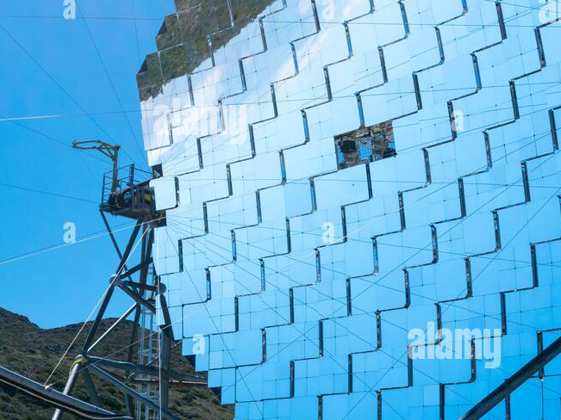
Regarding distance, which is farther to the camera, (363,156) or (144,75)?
(144,75)

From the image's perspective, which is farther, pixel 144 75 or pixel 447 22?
pixel 144 75

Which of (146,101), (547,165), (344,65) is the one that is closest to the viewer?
(547,165)

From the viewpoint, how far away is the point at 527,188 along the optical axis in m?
19.4

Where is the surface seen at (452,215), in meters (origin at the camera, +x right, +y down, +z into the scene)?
(2.97, 0.09, 20.51)

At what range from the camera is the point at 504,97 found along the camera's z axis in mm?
19885

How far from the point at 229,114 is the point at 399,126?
478 cm

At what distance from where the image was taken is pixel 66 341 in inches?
2998

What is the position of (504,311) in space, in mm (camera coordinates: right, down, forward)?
(3624, 1650, 19379)

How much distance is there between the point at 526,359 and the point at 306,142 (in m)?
6.62

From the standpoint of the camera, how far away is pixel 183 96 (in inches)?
1032

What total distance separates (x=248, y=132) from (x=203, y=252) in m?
2.70

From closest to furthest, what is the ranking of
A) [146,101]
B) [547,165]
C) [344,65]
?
[547,165]
[344,65]
[146,101]

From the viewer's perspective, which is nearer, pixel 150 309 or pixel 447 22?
pixel 447 22

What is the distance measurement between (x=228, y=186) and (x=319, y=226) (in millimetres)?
2713

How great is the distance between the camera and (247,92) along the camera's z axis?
81.1 ft

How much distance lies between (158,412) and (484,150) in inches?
423

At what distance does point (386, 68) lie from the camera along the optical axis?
2191 cm

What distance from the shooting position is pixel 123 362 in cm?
2564

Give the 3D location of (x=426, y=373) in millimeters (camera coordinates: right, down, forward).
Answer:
(2476, 2798, 20351)

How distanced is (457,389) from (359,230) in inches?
147

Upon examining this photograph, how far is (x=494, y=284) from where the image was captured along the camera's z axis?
1962 centimetres

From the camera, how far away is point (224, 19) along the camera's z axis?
2556 centimetres
